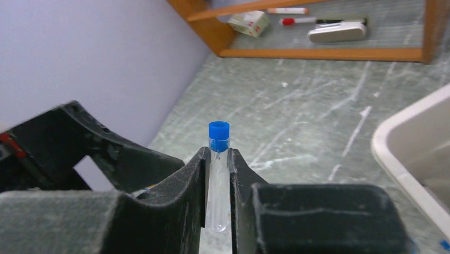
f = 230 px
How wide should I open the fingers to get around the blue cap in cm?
1.2 cm
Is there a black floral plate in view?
no
